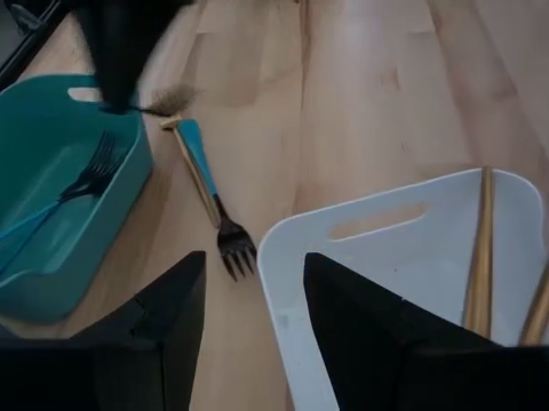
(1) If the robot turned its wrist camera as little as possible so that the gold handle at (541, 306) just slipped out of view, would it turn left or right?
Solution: Left
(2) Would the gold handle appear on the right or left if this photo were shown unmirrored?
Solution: Right
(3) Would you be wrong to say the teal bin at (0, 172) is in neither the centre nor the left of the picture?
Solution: Yes
